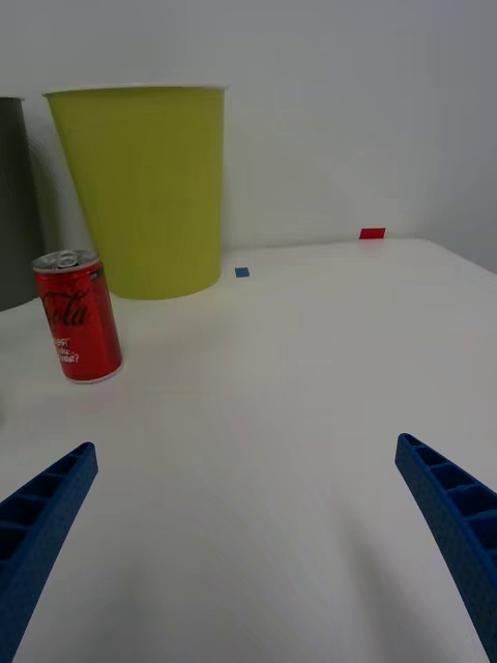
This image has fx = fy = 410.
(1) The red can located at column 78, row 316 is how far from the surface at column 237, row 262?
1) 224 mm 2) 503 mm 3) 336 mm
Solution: 3)
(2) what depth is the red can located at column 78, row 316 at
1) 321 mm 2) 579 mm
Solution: 1)
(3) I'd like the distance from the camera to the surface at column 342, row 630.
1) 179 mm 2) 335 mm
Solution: 1)
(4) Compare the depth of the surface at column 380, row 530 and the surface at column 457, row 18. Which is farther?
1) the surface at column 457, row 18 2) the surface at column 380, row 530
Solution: 1)
